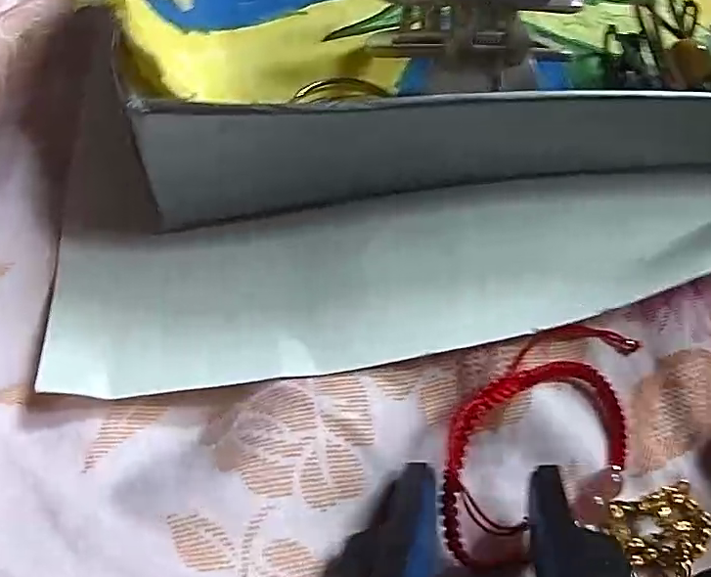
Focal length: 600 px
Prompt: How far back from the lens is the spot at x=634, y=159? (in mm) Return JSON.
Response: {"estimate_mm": 148}

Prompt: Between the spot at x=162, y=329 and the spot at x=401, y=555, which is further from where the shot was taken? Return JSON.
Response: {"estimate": "spot at x=162, y=329"}

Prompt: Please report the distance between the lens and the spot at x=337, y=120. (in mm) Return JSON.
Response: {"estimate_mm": 118}

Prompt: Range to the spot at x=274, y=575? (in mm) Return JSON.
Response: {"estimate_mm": 90}

